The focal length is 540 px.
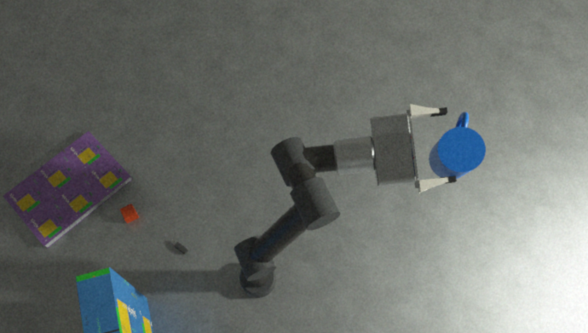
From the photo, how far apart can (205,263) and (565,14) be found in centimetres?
115.0

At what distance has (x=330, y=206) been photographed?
2.707 ft

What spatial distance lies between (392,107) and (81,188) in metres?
0.764

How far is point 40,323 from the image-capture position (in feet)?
3.643

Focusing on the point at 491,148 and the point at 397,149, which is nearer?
the point at 397,149

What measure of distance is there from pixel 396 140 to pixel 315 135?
1.472 ft

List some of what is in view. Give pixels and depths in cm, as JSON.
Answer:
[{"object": "mug", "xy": [458, 151], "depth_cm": 83.6}, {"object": "block", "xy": [129, 213], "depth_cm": 118.5}, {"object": "book", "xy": [67, 189], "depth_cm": 121.3}]

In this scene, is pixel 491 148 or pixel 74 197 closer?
pixel 74 197

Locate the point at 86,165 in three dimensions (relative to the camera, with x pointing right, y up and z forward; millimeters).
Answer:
(-481, 2, 1238)

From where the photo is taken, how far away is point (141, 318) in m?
1.022

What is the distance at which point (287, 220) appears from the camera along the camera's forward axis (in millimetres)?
872

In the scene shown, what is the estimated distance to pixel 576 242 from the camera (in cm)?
122.3

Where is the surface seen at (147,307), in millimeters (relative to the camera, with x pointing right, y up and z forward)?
(-307, -297, 1121)

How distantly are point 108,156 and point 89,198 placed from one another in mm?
108

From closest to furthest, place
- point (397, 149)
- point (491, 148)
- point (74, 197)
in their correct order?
point (397, 149) < point (74, 197) < point (491, 148)

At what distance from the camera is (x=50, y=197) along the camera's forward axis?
3.951 feet

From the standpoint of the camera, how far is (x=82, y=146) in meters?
1.258

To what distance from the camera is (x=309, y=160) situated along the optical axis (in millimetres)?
891
